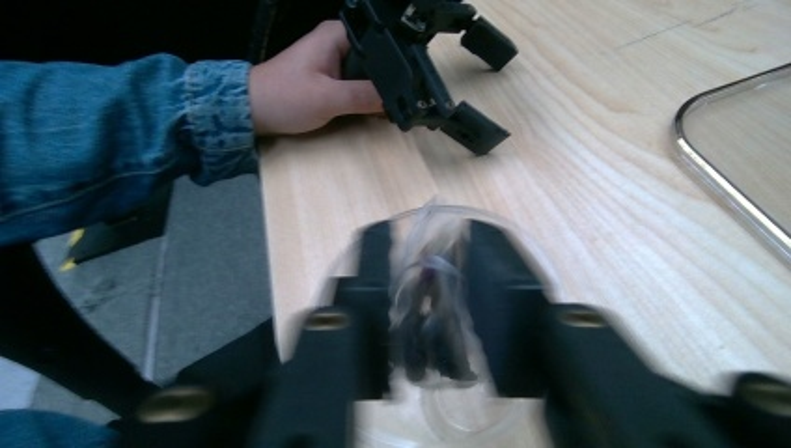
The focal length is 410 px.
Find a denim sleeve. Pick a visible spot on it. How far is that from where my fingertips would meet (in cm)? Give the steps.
Where the fingertips would meet: pixel (426, 255), depth ~ 11.2 cm
Denim sleeve: pixel (111, 129), depth ~ 27.4 cm
Forward = object depth - fingertip depth = 27.4 - 11.2 = 16.2 cm
Right of the fingertips ~ -20.2 cm
Down from the fingertips ~ -7.3 cm
Total distance = sqrt(forward**2 + right**2 + down**2) = sqrt(16.2**2 + (-20.2)**2 + (-7.3)**2) = 26.9 cm
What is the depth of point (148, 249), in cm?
126.0
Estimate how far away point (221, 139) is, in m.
0.29
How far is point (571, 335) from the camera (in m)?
0.07
